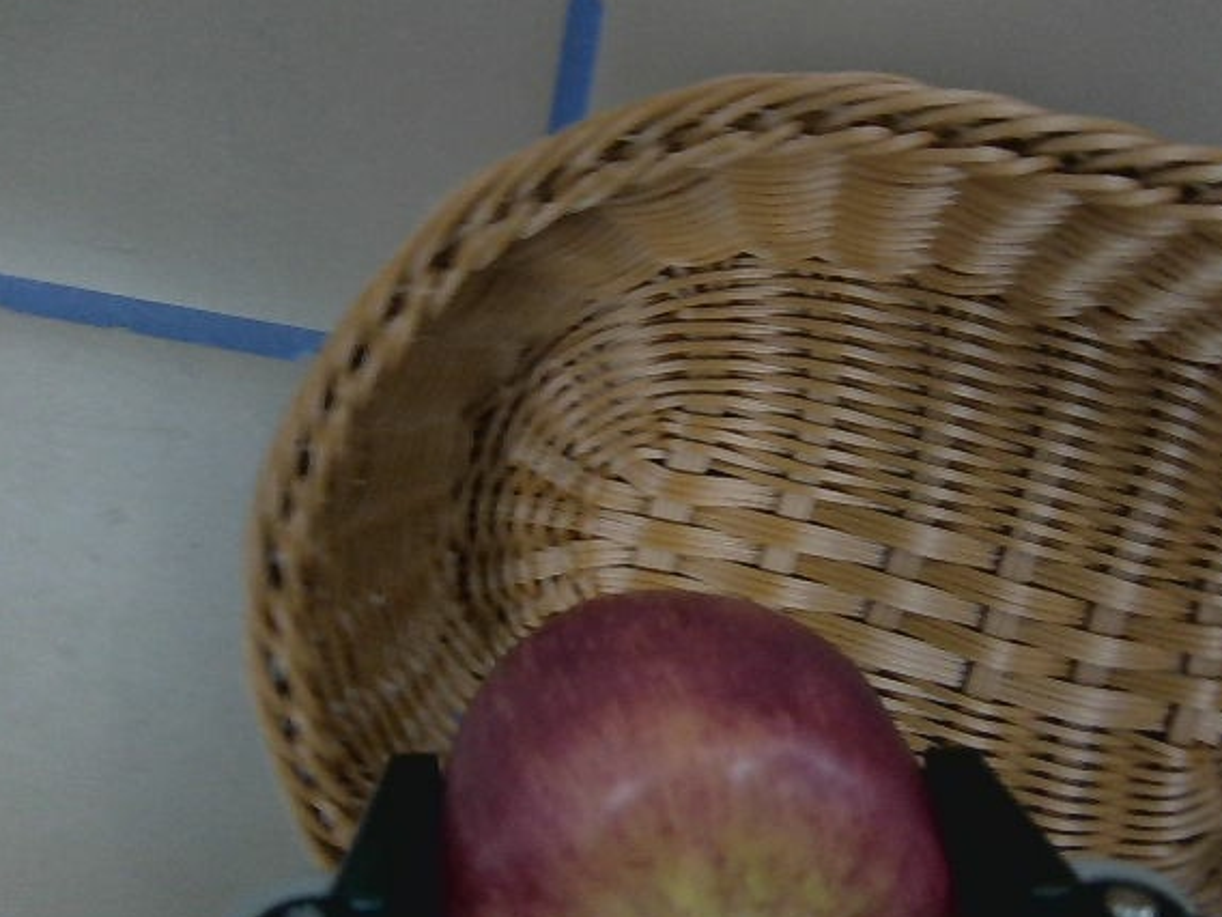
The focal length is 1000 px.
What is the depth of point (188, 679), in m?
0.302
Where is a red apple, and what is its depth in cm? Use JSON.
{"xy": [678, 773], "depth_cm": 11.7}
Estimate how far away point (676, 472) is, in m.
0.277
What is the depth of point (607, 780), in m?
0.118
